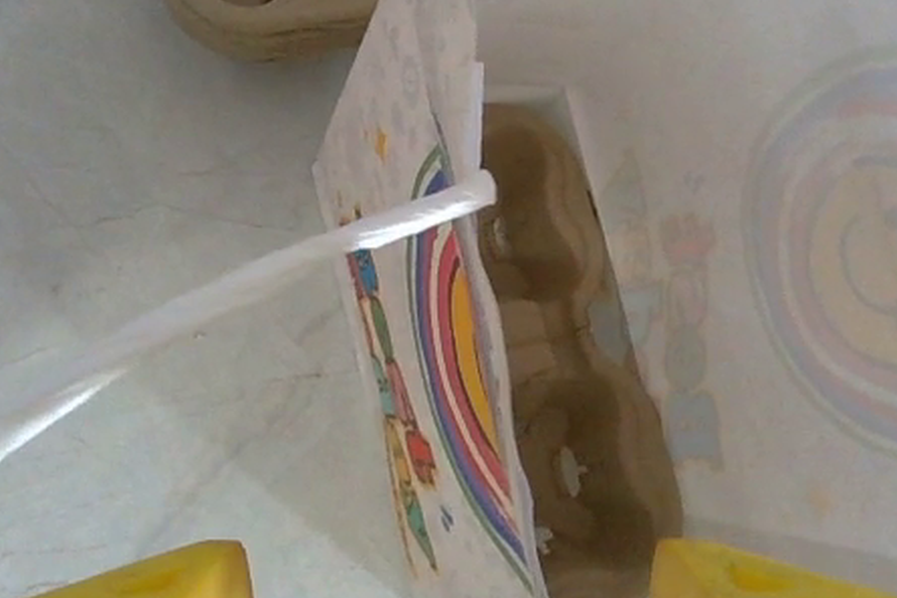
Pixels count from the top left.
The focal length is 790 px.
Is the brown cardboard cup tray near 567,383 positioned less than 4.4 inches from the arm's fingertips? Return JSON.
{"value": false}

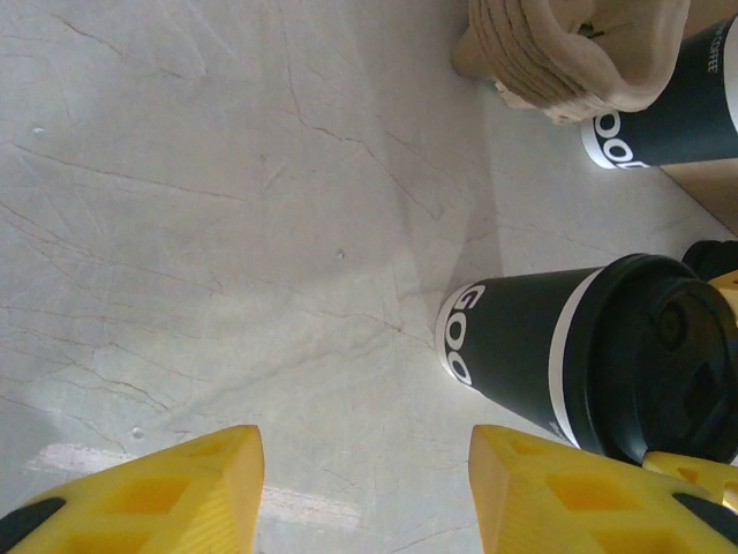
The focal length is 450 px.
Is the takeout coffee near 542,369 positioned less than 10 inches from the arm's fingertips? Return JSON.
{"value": true}

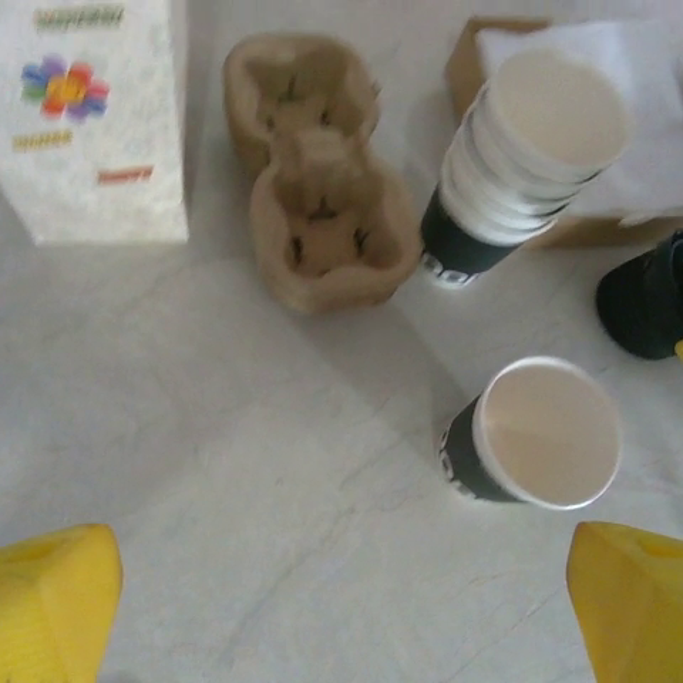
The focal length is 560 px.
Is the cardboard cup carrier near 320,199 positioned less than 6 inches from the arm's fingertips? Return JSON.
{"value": false}

